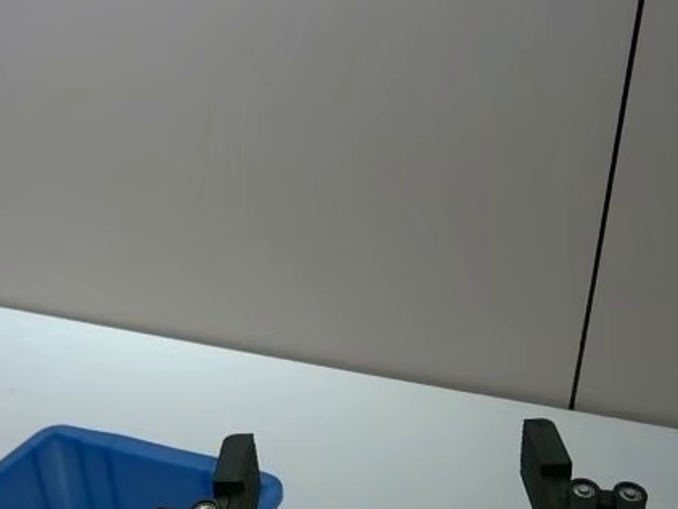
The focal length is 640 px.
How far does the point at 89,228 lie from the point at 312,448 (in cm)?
35.9

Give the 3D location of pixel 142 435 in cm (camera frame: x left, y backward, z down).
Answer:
(16.7, -54.1, 15.5)

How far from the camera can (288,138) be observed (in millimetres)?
590

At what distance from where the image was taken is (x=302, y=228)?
0.61m

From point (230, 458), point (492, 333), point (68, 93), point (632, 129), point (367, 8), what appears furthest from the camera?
point (68, 93)

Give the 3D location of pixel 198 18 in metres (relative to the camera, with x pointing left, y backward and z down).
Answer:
(0.125, -0.582, -0.211)

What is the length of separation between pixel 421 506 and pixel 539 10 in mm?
386

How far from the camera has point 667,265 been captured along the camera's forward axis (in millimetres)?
507

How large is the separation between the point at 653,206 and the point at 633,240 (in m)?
0.03

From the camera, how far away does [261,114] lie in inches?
23.29

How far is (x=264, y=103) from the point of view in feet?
1.93

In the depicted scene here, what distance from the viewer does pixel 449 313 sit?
23.25 inches

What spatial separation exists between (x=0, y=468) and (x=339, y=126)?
368mm

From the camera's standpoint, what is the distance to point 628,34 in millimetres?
467

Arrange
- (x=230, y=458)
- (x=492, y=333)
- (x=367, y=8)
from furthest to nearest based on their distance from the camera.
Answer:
(x=492, y=333) > (x=367, y=8) > (x=230, y=458)

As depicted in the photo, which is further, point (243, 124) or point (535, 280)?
point (243, 124)

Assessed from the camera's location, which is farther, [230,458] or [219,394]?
[219,394]

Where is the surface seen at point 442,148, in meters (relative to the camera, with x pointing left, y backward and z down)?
(-0.089, -0.543, -0.090)

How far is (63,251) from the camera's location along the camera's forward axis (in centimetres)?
72.3

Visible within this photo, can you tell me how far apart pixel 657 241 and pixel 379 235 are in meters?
0.24

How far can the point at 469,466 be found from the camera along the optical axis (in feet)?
1.64

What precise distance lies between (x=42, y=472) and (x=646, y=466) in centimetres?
45.4

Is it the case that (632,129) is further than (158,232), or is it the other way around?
(158,232)
